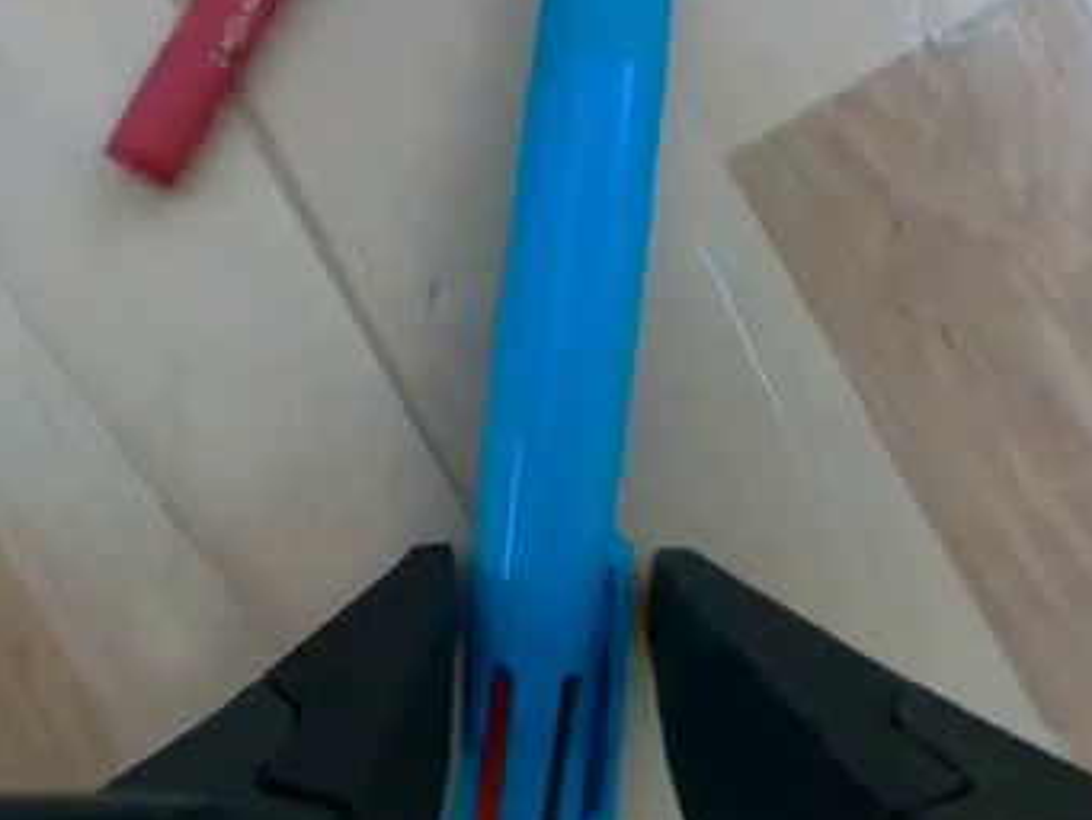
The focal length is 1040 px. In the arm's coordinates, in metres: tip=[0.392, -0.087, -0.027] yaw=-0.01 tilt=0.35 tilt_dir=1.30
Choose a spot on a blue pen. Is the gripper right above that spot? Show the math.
Blue pen: pixel (571, 318)
Going straight down, the gripper lands at: (557, 605)
Offset right in the picture ≈ -0.003 m
Offset up in the picture ≈ 0.028 m
Picture right, in the arm's axes = (cos(yaw), sin(yaw)) = (cos(-0.01), sin(-0.01)) = (1.000, -0.010)
Picture up, in the arm's axes = (-sin(yaw), cos(yaw)) = (0.010, 1.000)
Move = offset right * picture right + offset up * picture up = -0.003 * (1.000, -0.010) + 0.028 * (0.010, 1.000) = (-0.003, 0.028) m
Goal = tip + move = (0.392, -0.087) + (-0.003, 0.028) = (0.389, -0.059) m
Distance to move = sqrt((-0.003)^2 + 0.028^2) = 0.028 m
Lined up (within 0.02 m)? 0.028 >= 0.02, so no
